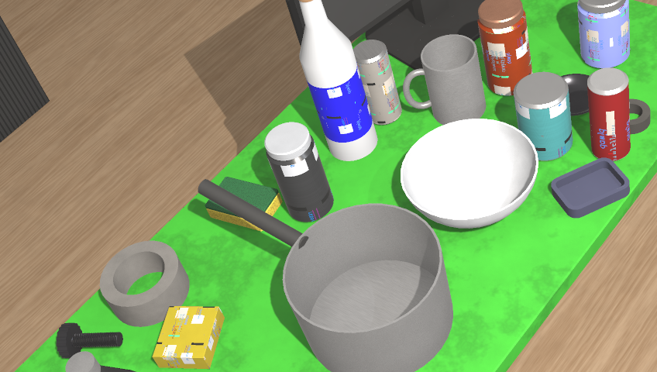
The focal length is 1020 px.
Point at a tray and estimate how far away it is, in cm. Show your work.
Location: (590, 187)
Edges: (558, 202), (622, 173)
Size in pixels = √((622 - 558)² + (202 - 173)²) = 70 px
Physical size ≈ 9.8 cm
Depth = focal length × physical size / size in pixels = 1020 × 9.8 / 70 = 142.8 cm
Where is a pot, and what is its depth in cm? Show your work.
Location: (361, 284)
Edges: (312, 350), (331, 213)
Size in pixels = √((331 - 312)² + (350 - 213)²) = 138 px
Physical size ≈ 17.8 cm
Depth = focal length × physical size / size in pixels = 1020 × 17.8 / 138 = 131.6 cm
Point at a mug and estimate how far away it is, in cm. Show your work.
Location: (452, 85)
Edges: (434, 39), (448, 122)
Size in pixels = √((448 - 434)² + (122 - 39)²) = 84 px
Physical size ≈ 12.6 cm
Depth = focal length × physical size / size in pixels = 1020 × 12.6 / 84 = 153.0 cm
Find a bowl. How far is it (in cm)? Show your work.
Location: (469, 172)
Edges: (400, 173), (536, 173)
Size in pixels = 536 - 400 = 136 px
Physical size ≈ 18.5 cm
Depth = focal length × physical size / size in pixels = 1020 × 18.5 / 136 = 138.8 cm
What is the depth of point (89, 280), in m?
2.730
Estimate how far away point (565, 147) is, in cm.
143.6
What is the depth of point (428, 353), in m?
1.256
